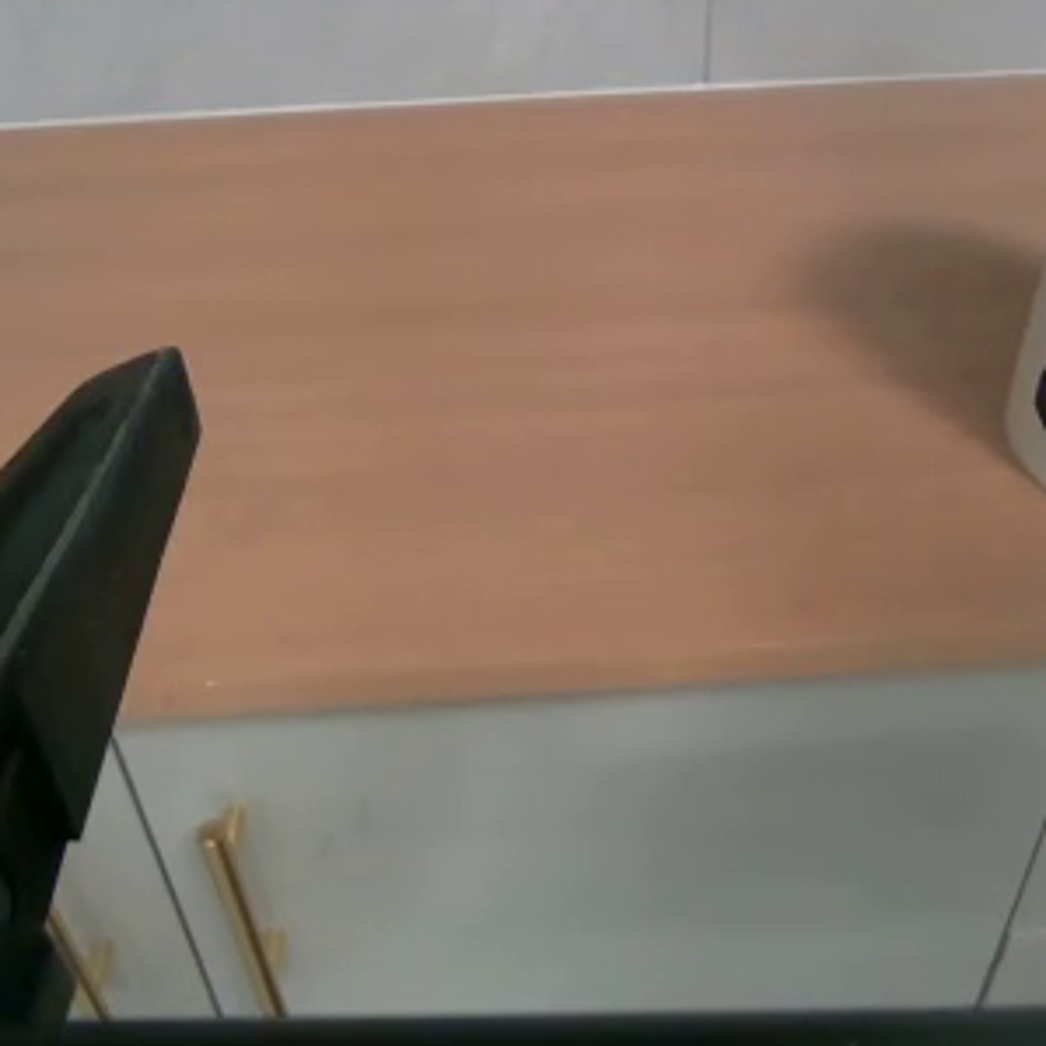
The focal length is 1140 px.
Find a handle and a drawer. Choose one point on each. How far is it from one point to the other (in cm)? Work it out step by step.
Handle: pixel (257, 939), depth ≈ 49.0 cm
Drawer: pixel (732, 848), depth ≈ 49.0 cm
Gap in the image plane ≈ 21.0 cm
Depth gap = 49.0 - 49.0 = 0.0 cm
Straight-line distance = sqrt(gap in the image plane^2 + depth gap^2) = sqrt(21.0^2 + 0.0^2) = 21.0 cm
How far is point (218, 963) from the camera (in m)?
0.517
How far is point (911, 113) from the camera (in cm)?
81.9
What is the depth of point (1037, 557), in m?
0.436
